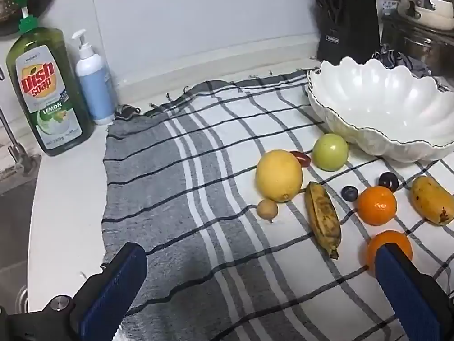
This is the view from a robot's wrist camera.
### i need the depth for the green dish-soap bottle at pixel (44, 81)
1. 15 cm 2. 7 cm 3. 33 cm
3

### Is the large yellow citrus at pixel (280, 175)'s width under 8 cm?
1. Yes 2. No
1

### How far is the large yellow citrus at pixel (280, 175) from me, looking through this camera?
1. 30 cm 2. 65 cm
1

